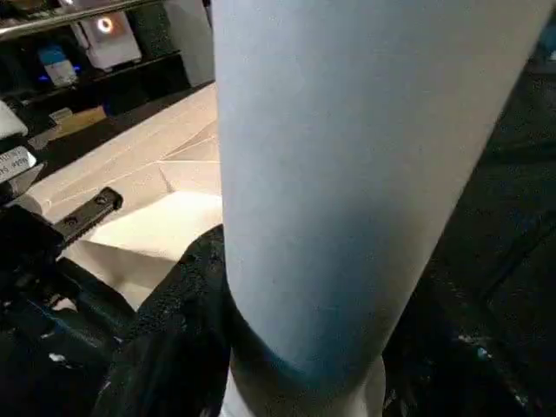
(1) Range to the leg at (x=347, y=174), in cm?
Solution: 4.8 cm.
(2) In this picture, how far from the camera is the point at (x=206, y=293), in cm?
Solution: 7.0 cm.
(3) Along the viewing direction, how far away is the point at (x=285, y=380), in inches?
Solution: 2.9 in.
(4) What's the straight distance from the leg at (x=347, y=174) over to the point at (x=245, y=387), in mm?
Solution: 61 mm.
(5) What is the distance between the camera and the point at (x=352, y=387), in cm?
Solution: 7.8 cm.
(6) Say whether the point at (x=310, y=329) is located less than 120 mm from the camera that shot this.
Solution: Yes.
